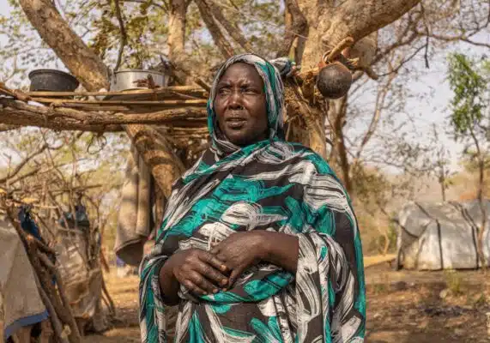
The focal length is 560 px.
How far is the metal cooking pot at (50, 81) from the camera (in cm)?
391.2
